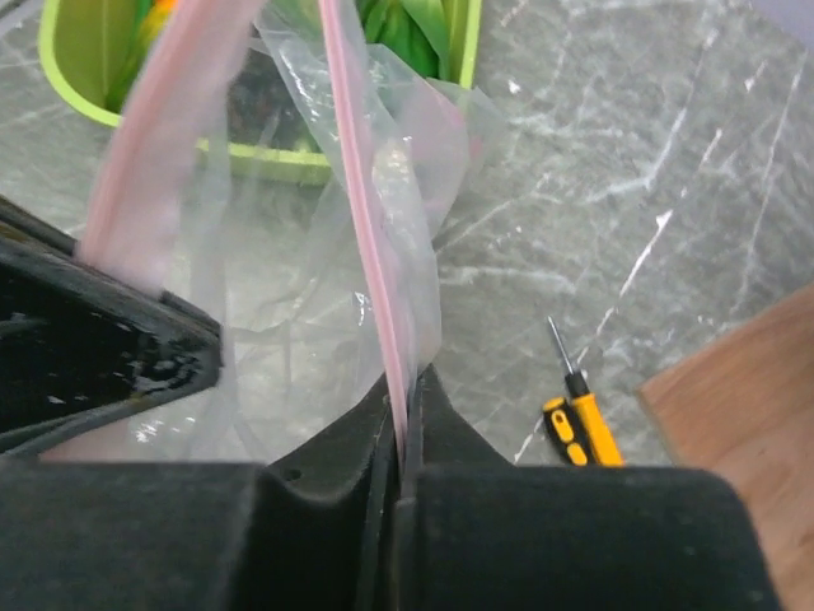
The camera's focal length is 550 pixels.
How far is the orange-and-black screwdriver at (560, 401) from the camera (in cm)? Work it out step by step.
Physical size ≈ 3.9 cm
Edges: (543, 410), (589, 389)
Size in the image = sqrt((589 - 543)^2 + (410 - 389)^2) = 51 px
Depth = focal length * physical size / size in the image = 550 * 3.9 / 51 = 42.1 cm
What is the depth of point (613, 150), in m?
0.495
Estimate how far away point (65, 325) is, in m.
0.097
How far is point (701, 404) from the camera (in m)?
0.436
